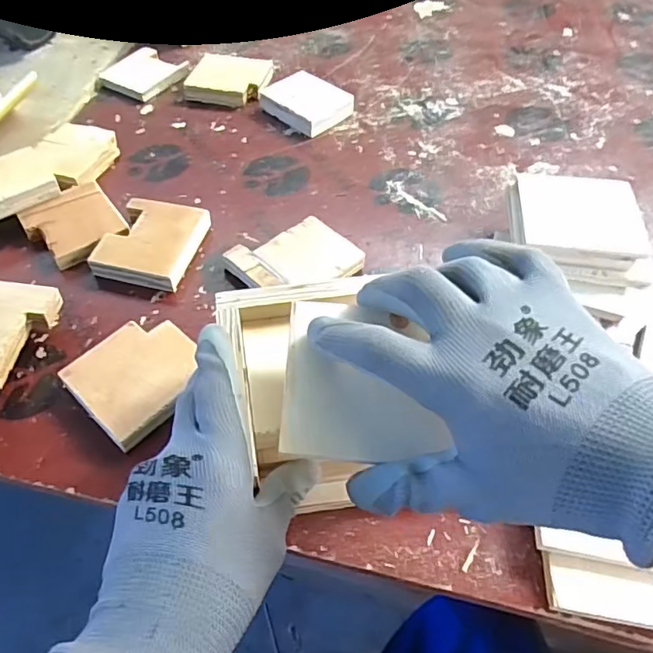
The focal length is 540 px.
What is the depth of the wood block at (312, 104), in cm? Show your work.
Edges: (268, 85), (341, 122)
Real size ~ 9.6 cm
Size in pixels = sqrt((341 - 268)**2 + (122 - 85)**2) = 82 px
Distance from the camera = focal length * real size / size in pixels = 540 * 9.6 / 82 = 63.2 cm
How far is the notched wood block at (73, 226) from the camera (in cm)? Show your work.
Edges: (29, 239), (101, 189)
Real size ~ 8.7 cm
Size in pixels = sqrt((101 - 29)**2 + (239 - 189)**2) = 88 px
Distance from the camera = focal length * real size / size in pixels = 540 * 8.7 / 88 = 53.4 cm
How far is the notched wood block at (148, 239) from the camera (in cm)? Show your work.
Edges: (87, 263), (209, 212)
Real size ~ 12.3 cm
Size in pixels = sqrt((209 - 87)**2 + (263 - 212)**2) = 132 px
Distance from the camera = focal length * real size / size in pixels = 540 * 12.3 / 132 = 50.3 cm
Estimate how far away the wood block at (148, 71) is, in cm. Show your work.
Edges: (97, 80), (189, 65)
Real size ~ 12.2 cm
Size in pixels = sqrt((189 - 97)**2 + (80 - 65)**2) = 93 px
Distance from the camera = focal length * real size / size in pixels = 540 * 12.2 / 93 = 70.8 cm
